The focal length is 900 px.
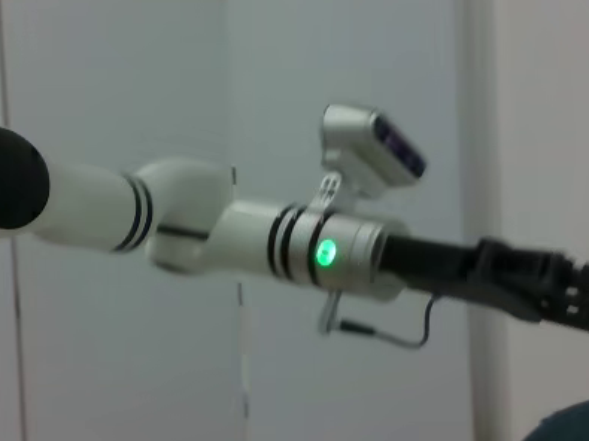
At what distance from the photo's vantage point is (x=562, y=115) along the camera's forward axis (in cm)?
118.3

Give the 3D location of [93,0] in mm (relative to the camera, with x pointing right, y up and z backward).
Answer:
(-355, 388, -1585)

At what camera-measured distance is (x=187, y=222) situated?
2.400 ft

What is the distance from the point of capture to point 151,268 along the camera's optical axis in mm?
1508

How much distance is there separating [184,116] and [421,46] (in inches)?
16.50

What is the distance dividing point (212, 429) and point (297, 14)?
72.1 centimetres

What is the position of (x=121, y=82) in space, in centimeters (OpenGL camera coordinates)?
(-30.5, 24.3, -158.2)

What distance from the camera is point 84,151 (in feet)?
5.167

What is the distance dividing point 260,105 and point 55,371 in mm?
568

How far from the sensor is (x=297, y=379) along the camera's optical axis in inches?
59.76

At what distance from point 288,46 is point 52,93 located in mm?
423

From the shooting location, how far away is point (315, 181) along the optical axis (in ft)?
5.046

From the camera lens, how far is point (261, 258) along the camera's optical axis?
0.720 meters

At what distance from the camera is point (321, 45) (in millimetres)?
1543

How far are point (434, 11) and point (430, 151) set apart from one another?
0.757ft

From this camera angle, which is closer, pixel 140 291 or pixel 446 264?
pixel 446 264

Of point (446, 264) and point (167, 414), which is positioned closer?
point (446, 264)

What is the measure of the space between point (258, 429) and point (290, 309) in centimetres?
21.2

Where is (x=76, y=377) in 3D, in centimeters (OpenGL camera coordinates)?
(-36.2, -26.2, -148.2)

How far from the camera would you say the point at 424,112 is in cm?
152.2

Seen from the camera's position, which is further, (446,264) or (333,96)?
(333,96)
